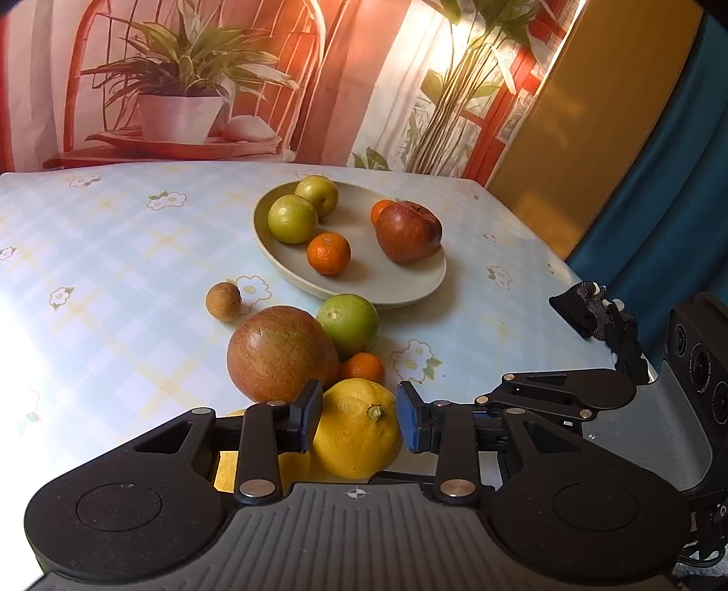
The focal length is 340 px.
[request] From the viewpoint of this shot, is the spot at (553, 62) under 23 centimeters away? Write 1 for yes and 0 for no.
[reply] 0
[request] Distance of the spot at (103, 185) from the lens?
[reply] 29.9 centimeters
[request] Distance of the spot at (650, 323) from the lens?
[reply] 56.5 centimeters
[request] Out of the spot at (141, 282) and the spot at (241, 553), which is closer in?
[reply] the spot at (241, 553)
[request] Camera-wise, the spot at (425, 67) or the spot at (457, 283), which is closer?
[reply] the spot at (457, 283)
